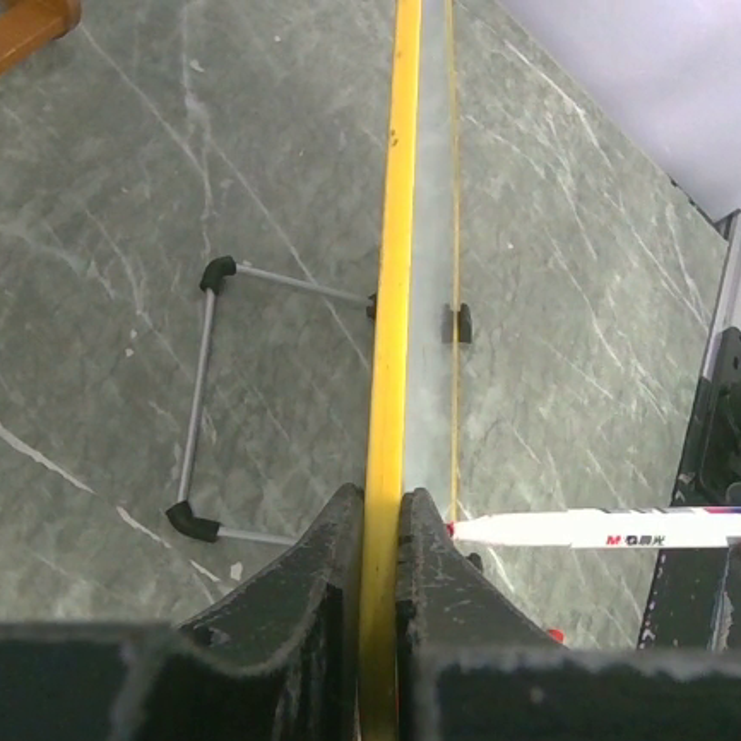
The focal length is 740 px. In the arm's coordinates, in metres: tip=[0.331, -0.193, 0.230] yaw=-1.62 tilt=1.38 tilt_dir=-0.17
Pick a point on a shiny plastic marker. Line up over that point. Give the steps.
Shiny plastic marker: pixel (582, 529)
Going straight down, the gripper lands at: (131, 648)
Offset right in the picture ≈ 0.056 m
Offset up in the picture ≈ 0.005 m
Picture right, in the arm's axes = (cos(yaw), sin(yaw)) = (cos(-1.62), sin(-1.62)) = (-0.049, -0.999)
Picture up, in the arm's axes = (-sin(yaw), cos(yaw)) = (0.999, -0.049)
Move = offset right × picture right + offset up × picture up = 0.056 × (-0.049, -0.999) + 0.005 × (0.999, -0.049) = (0.002, -0.056) m
Target = tip + move = (0.331, -0.193) + (0.002, -0.056) = (0.333, -0.249) m
Distance to move = √(0.002² + (-0.056)²) = 0.056 m
Lined up before the move (within 0.02 m)? 0.056 ≥ 0.02, so no
